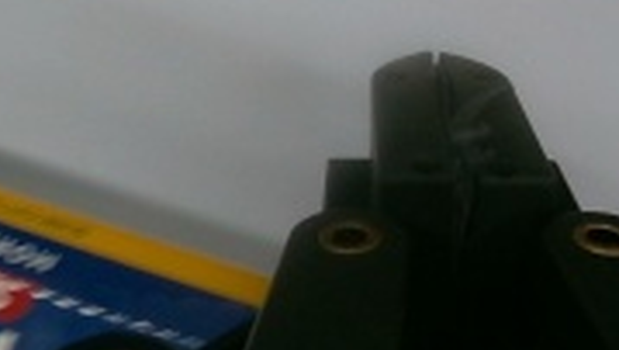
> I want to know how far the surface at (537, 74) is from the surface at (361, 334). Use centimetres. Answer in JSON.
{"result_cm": 12.9}
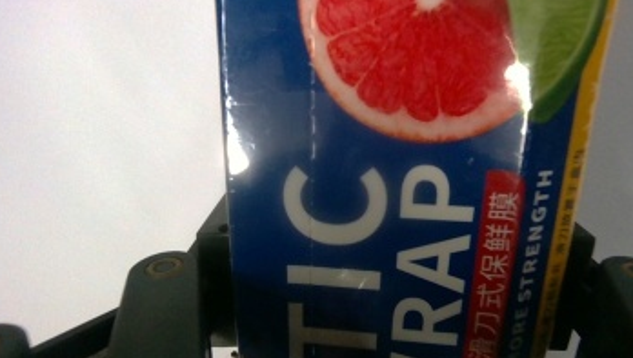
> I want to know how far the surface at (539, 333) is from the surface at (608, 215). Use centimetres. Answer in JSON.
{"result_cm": 6.8}
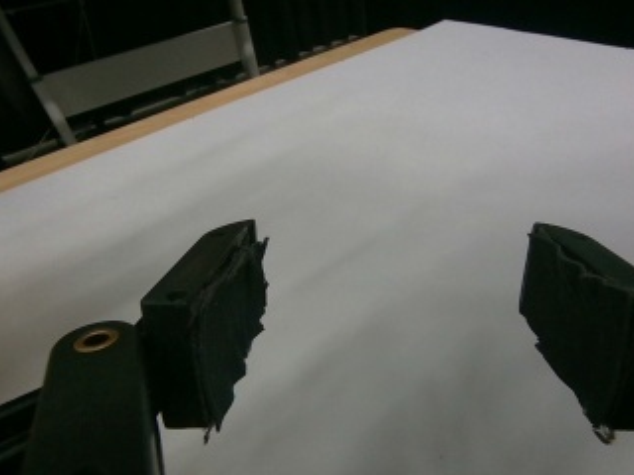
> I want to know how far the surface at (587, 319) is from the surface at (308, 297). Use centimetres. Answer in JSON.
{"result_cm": 16.7}
